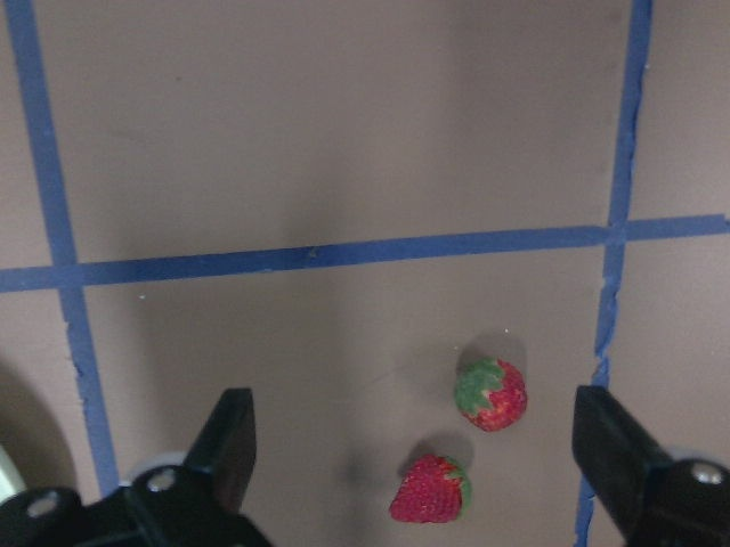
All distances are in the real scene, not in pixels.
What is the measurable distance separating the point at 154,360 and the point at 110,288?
36 millimetres

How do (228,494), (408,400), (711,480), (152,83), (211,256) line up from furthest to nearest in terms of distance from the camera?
1. (408,400)
2. (211,256)
3. (152,83)
4. (228,494)
5. (711,480)

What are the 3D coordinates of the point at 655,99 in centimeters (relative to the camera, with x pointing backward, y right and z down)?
(-22.5, 11.9, -7.3)

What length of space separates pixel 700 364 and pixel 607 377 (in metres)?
0.051

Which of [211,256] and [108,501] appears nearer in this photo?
[108,501]

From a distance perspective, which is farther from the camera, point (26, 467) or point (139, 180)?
point (26, 467)

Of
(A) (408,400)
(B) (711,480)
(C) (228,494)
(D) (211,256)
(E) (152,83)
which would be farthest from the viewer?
(A) (408,400)

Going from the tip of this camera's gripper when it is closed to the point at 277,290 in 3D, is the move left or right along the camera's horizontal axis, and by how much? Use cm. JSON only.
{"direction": "left", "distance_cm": 5.3}

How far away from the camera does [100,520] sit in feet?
0.318

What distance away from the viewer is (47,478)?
0.239m

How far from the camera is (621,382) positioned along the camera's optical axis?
266 mm

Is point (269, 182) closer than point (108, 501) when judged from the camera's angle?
No

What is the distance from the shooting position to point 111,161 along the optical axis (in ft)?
0.671

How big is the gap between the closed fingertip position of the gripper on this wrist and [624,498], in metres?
0.063

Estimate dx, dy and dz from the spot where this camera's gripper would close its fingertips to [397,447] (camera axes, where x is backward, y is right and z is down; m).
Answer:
(-0.101, 0.000, 0.047)

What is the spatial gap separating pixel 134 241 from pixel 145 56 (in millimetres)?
71

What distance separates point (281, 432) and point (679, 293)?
0.201 meters

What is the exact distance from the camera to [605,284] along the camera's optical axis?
0.248 m

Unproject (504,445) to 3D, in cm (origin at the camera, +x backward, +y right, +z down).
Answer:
(-26.8, 6.6, 8.7)

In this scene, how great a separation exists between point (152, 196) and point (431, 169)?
0.370ft

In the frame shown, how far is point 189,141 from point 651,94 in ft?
0.626

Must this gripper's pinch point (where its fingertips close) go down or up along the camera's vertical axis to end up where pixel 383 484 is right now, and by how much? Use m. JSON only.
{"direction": "down", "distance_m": 0.068}

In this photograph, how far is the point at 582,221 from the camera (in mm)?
237

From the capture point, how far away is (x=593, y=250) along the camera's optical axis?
0.795 ft

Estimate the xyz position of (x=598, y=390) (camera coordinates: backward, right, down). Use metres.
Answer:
(-0.139, 0.059, 0.031)

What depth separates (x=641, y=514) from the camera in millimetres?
92

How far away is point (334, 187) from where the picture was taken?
0.218 metres
